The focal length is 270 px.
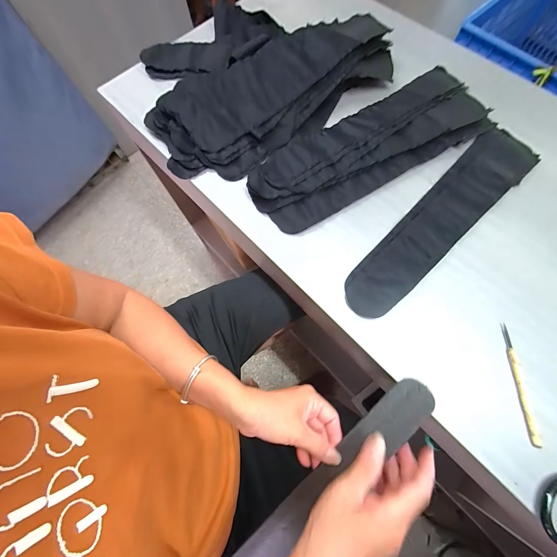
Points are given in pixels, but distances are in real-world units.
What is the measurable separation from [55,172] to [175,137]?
3.010 ft

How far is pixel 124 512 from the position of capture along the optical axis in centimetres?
21.2

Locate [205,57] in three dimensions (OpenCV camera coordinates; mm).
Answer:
(-149, -456, 562)

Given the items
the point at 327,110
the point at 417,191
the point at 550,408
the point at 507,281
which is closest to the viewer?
the point at 550,408

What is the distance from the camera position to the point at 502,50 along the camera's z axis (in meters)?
0.903

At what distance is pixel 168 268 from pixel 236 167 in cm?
86.3

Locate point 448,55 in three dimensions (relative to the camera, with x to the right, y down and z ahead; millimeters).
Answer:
(338, -444, 542)

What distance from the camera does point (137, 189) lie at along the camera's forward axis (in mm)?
1330

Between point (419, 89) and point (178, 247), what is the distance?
1037mm

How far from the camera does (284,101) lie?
47.8cm

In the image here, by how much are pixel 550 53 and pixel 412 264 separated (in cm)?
179.0

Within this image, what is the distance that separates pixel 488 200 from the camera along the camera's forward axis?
436mm

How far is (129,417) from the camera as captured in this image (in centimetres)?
24.6

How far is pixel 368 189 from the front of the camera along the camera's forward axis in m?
0.456

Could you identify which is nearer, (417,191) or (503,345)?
(503,345)

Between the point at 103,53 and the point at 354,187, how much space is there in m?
1.112

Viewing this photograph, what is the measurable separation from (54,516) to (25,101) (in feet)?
4.122

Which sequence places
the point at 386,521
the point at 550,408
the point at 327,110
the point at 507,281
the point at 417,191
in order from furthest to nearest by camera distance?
the point at 327,110 → the point at 417,191 → the point at 507,281 → the point at 550,408 → the point at 386,521

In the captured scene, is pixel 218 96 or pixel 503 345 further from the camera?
pixel 218 96

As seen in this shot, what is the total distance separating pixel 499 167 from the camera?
45.1cm

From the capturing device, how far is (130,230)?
122.7 centimetres

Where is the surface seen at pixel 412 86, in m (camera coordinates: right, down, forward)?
(0.255, -0.367, 0.521)

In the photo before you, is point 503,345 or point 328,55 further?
point 328,55
